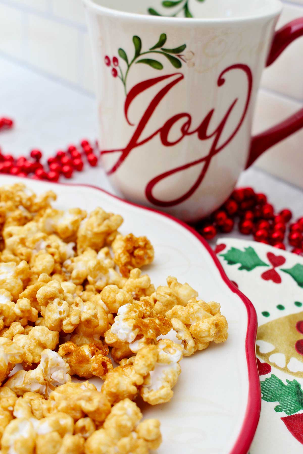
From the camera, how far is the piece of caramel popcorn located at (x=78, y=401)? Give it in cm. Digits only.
32.6
